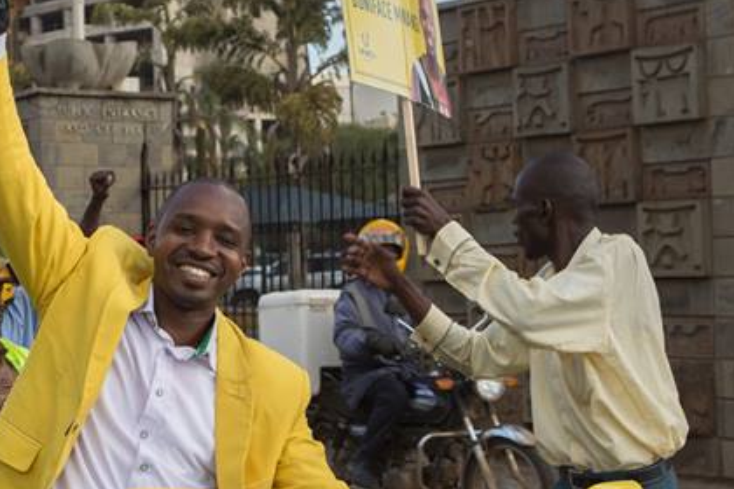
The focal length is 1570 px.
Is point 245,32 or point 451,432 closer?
point 451,432

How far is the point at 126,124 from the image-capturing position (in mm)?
15511

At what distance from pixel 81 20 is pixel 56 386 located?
14.8 metres

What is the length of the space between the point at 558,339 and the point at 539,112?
7374 millimetres

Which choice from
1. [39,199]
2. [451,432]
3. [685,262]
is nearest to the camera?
[39,199]

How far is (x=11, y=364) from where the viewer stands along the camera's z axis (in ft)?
15.8

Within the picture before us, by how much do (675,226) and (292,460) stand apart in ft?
24.7

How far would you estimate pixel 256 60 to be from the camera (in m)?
47.1

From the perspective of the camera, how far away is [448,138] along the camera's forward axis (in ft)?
38.9

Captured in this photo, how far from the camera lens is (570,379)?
4.13m

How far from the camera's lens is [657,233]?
413 inches

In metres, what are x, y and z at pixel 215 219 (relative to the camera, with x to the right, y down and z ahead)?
(-0.30, -0.05, 3.11)

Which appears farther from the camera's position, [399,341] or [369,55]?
[399,341]

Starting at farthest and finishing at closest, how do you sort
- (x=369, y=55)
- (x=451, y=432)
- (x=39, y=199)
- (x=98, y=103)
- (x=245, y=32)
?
(x=245, y=32) > (x=98, y=103) > (x=451, y=432) > (x=369, y=55) > (x=39, y=199)

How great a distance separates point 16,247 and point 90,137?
40.5 feet

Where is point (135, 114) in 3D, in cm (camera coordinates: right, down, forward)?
(-231, -130, 1557)

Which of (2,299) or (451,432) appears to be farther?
(451,432)

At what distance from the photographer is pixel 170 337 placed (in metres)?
3.14

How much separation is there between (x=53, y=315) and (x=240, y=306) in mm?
11553

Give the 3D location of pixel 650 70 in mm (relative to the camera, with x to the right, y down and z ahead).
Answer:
(1831, -1131, 10496)

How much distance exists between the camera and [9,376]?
4768mm

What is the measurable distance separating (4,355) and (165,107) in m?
11.2

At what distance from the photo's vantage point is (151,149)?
15.6m
